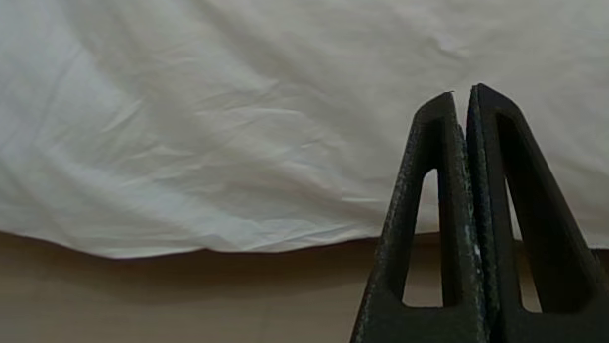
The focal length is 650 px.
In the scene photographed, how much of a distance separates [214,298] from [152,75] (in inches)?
14.67

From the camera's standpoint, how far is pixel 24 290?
97.1cm

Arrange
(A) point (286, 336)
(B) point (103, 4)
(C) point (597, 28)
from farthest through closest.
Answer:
(A) point (286, 336)
(B) point (103, 4)
(C) point (597, 28)

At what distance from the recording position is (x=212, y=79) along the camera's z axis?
62.9cm

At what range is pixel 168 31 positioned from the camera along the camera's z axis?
0.618m

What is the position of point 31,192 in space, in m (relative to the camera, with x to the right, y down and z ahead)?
(-0.271, 0.020, 0.708)

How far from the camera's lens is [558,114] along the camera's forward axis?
0.565 m

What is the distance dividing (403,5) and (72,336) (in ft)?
2.039

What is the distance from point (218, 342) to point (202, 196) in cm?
24.2

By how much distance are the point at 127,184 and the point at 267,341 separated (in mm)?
284

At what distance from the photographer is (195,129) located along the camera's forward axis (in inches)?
25.88

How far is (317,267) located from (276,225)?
0.213 meters

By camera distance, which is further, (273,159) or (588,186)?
(273,159)

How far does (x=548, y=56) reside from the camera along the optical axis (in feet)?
1.793

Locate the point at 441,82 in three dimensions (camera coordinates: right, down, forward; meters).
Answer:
(0.126, -0.082, 0.582)

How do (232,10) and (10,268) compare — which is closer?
(232,10)

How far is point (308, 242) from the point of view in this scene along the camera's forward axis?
2.407 feet

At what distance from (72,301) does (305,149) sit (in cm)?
46.9

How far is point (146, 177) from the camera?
27.46 inches

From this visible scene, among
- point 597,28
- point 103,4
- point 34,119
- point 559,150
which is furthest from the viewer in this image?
point 34,119

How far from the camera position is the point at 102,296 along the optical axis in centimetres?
94.2

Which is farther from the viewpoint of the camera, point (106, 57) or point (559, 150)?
point (106, 57)

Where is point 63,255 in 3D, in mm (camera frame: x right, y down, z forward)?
(-338, 118, 1003)
